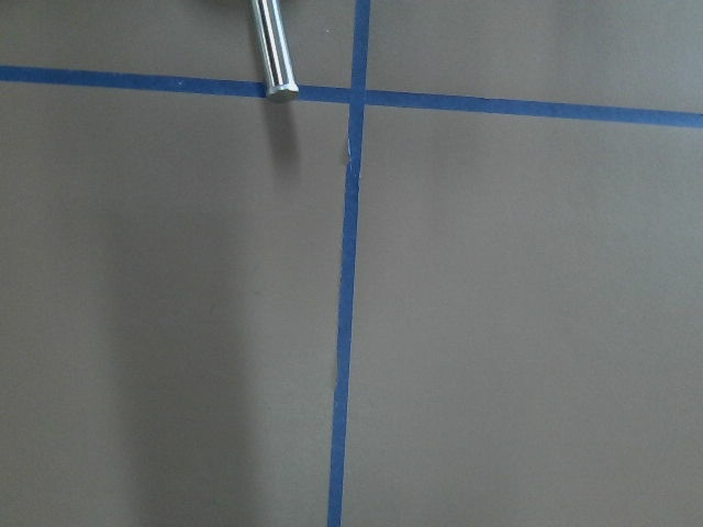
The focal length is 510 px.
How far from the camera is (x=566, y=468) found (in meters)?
0.38

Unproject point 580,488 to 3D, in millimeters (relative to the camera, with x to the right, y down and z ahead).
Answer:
(170, 169, 379)

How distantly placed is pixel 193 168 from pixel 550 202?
0.820ft

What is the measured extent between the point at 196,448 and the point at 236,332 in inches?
3.48

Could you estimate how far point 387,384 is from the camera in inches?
14.33

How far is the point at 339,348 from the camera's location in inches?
14.18

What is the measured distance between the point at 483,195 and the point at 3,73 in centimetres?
33.2

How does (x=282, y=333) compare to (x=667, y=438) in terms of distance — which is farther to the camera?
(x=667, y=438)

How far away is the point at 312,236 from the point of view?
353 mm

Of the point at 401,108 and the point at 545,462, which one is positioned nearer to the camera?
the point at 401,108

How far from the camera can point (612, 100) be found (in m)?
0.36

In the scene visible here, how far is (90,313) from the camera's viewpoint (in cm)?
34.8

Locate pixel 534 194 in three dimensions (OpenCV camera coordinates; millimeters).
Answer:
(128, -47, 360)

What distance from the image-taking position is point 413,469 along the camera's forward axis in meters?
0.37

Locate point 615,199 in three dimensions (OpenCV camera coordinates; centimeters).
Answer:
(18.8, -4.5, 36.4)

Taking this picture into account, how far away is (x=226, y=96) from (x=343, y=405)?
0.753 feet

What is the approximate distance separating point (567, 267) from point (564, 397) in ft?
0.32

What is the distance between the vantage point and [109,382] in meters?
0.35

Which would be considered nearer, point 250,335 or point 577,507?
point 250,335

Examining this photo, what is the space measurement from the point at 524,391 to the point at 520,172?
0.16 meters

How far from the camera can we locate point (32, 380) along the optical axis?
34.9 centimetres
